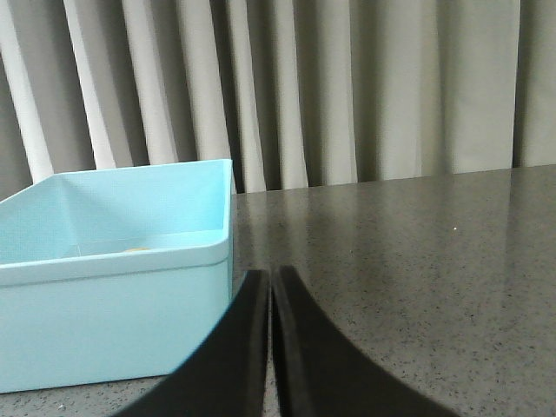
Does this frame include the blue box? Yes or no? yes
Depth of the spot at pixel (307, 52) from the viewer in inches? The depth is 29.6 inches.
What's the distance to the spot at pixel (160, 144) from the camera position in inches? I'd estimate 29.6 inches.
